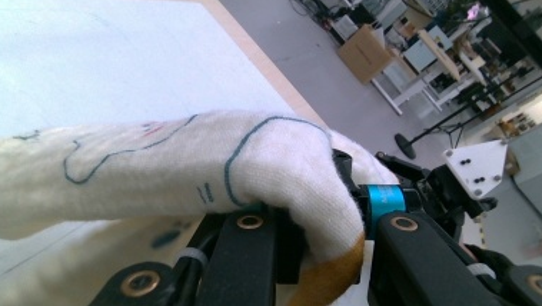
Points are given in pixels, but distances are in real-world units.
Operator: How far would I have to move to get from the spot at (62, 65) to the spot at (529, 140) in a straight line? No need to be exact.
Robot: About 5.3m.
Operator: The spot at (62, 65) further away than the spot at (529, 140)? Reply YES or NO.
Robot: NO
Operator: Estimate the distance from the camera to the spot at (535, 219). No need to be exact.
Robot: Estimated at 4.1m.
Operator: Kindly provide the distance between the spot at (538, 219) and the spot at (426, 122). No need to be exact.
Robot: They're about 2.2m apart.
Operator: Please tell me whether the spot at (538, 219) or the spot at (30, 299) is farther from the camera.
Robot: The spot at (538, 219).
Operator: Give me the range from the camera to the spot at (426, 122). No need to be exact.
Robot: Somewhere near 3.8m.
